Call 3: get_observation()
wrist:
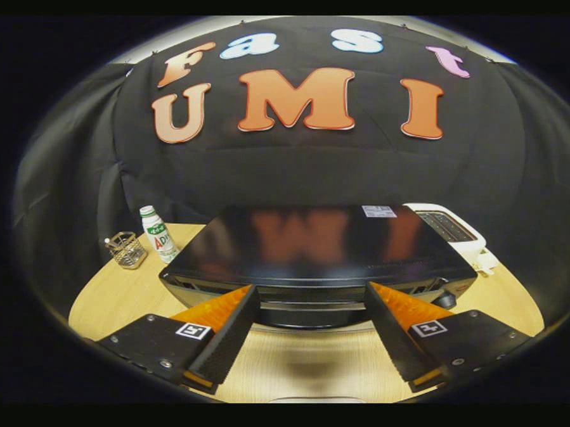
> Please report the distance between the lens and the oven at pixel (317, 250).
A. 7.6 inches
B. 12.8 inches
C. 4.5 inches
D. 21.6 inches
A
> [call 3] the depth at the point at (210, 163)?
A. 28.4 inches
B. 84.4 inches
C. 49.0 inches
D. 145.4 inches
A
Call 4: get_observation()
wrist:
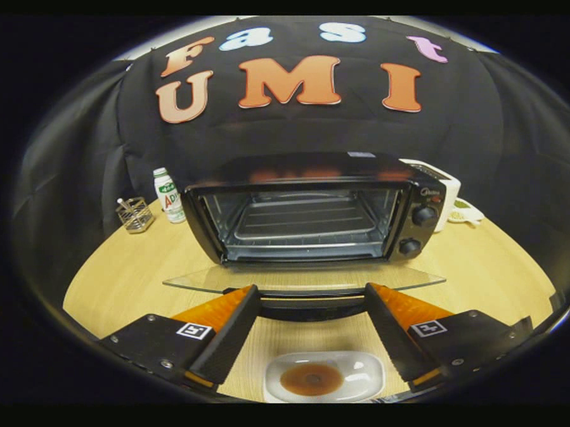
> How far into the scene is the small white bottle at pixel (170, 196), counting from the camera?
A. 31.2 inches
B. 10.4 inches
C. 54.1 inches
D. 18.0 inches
D
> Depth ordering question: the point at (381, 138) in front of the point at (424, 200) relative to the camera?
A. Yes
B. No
B
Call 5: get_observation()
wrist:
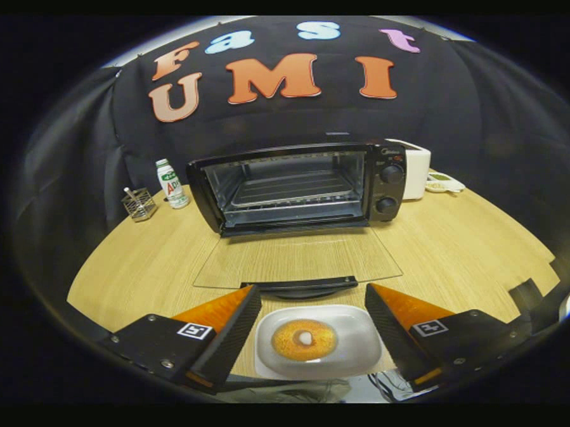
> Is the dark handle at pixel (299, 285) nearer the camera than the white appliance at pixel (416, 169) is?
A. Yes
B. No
A
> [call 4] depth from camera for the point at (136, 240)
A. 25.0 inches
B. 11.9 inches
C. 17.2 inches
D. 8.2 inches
C
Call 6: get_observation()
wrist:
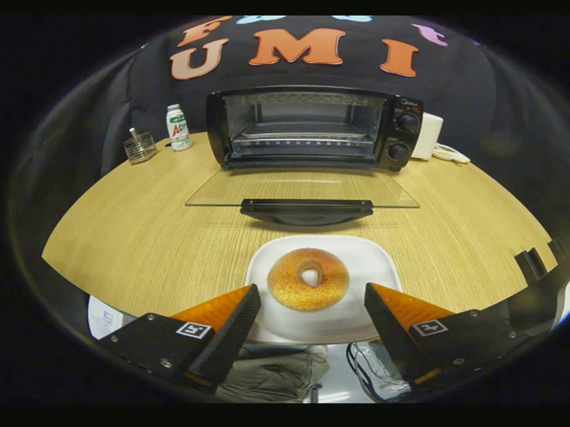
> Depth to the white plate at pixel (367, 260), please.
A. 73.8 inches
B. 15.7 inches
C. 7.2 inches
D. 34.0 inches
C
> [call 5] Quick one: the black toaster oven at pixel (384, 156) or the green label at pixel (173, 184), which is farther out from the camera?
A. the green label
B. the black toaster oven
A
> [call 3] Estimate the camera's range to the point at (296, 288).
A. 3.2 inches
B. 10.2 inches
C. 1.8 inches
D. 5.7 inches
D
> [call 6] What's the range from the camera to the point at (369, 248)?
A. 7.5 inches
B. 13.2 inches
A
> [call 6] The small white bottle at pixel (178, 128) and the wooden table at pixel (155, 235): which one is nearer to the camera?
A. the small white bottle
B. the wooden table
B
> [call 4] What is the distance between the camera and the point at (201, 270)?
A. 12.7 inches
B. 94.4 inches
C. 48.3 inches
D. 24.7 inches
A
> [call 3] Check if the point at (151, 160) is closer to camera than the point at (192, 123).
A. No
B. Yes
A
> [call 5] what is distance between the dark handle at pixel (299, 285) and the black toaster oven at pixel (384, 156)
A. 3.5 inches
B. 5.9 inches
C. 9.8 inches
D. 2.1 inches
C
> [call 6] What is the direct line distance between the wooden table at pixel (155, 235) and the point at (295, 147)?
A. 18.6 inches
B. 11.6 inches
B
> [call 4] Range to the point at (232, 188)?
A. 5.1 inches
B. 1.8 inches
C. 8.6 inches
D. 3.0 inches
C
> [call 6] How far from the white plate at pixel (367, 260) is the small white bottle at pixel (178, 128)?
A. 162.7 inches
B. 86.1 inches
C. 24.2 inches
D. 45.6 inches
C
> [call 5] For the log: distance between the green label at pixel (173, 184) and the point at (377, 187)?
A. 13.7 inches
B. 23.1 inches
B
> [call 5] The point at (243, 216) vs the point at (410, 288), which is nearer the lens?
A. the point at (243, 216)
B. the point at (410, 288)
B
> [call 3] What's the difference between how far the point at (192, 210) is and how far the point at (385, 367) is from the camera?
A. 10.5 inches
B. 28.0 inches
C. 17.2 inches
B
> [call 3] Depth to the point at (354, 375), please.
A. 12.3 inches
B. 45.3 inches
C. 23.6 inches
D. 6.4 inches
D
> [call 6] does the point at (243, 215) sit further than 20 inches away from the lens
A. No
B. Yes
A
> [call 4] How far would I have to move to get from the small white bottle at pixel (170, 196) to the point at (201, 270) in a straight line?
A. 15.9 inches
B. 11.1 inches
B
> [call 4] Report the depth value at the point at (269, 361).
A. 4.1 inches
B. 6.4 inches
B
